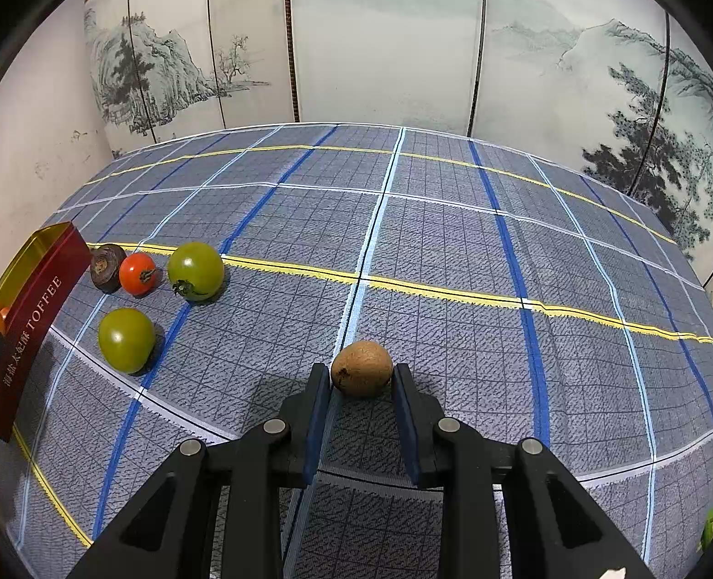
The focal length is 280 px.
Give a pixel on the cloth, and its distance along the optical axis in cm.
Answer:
[451,247], 18.9 cm

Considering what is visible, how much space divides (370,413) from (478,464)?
2.48 inches

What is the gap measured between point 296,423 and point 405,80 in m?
0.779

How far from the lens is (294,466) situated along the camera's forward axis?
0.063 metres

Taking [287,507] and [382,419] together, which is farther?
[382,419]

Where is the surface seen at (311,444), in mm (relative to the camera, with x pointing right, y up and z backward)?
(-13, -45, -72)

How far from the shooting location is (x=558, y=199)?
258 mm

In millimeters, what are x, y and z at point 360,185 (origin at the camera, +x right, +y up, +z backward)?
(4, 97, -250)

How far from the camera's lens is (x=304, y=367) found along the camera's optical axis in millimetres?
131

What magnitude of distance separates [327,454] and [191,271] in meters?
0.118

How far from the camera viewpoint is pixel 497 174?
283 millimetres

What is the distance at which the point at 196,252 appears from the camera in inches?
5.61

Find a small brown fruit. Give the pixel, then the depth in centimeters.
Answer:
(362, 368), 10.8 centimeters

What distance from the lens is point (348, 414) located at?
0.376ft

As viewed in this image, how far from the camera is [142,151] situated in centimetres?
47.3

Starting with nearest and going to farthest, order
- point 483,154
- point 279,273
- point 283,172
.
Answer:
point 279,273 < point 283,172 < point 483,154

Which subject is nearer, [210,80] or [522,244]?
[522,244]

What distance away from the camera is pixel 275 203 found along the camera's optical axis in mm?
231

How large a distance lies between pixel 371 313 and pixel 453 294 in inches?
2.00
